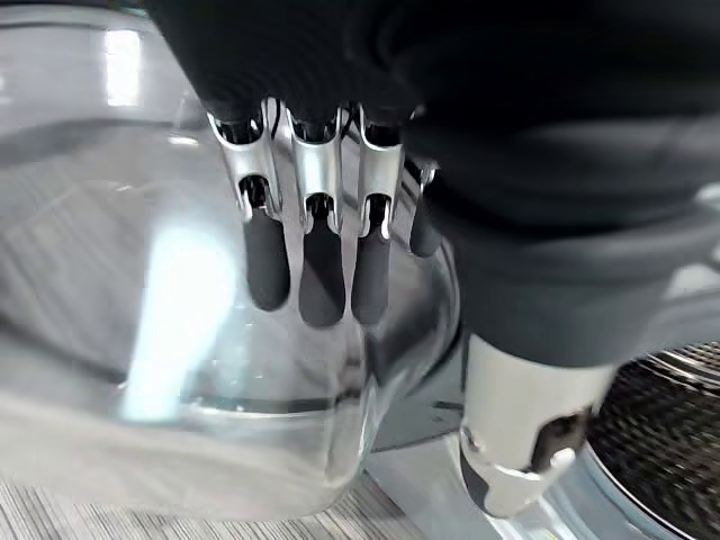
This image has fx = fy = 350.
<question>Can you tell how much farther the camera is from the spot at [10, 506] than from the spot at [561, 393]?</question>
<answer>About 36cm</answer>
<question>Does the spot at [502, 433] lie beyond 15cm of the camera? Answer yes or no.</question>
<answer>No</answer>
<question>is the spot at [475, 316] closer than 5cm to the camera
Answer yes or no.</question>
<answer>No</answer>
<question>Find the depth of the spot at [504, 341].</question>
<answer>About 7cm</answer>
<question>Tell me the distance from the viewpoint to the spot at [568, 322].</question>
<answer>About 6cm</answer>
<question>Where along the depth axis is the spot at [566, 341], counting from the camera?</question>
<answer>About 7cm</answer>
